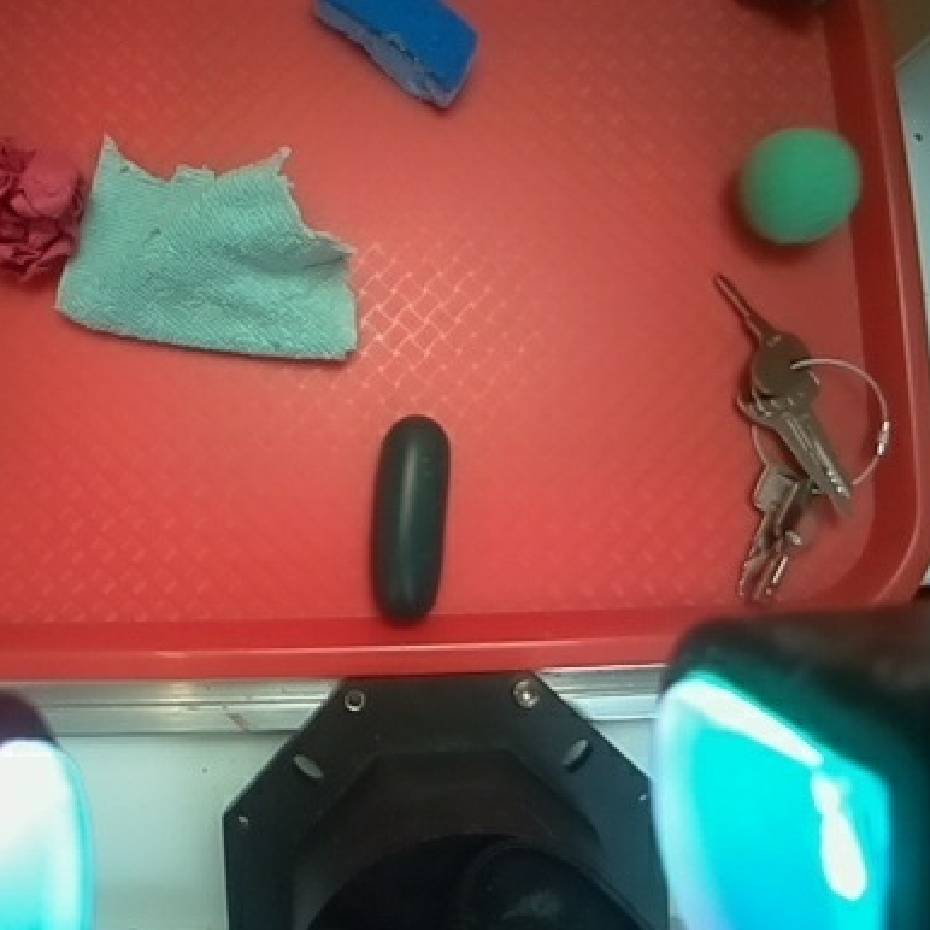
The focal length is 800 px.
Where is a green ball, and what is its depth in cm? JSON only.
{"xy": [798, 189], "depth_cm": 29.2}
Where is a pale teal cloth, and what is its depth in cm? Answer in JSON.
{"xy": [210, 263], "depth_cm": 30.4}
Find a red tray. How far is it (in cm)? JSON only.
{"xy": [128, 627], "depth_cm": 30.1}
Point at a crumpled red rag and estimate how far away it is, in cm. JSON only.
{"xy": [13, 208], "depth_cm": 29.8}
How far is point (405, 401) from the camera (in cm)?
31.0
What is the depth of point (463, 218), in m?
0.32
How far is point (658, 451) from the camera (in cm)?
31.0
